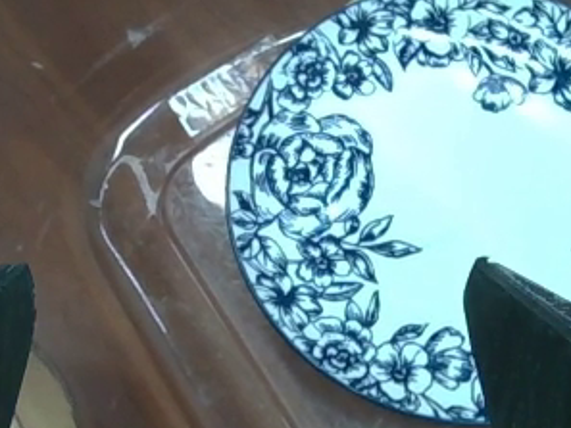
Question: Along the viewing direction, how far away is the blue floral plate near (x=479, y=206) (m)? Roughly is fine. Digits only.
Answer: 0.36

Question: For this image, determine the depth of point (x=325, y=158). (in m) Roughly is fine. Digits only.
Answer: 0.37

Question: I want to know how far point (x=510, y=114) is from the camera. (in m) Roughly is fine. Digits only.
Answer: 0.37

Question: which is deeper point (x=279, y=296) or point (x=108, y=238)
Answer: point (x=108, y=238)

